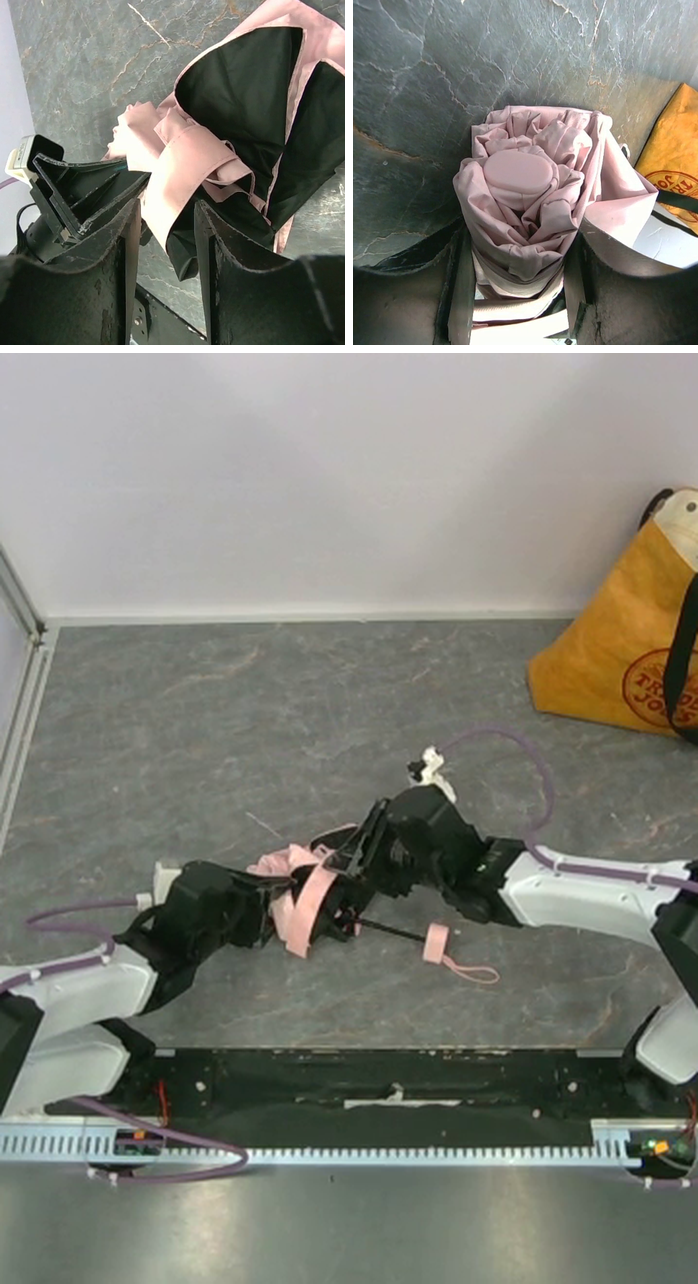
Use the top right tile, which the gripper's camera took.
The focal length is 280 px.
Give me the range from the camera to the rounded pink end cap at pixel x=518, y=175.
9.8 cm
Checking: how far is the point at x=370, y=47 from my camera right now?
6.7 cm
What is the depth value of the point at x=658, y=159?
60.1 cm
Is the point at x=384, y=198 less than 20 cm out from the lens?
Yes
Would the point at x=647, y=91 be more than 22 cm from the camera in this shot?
Yes
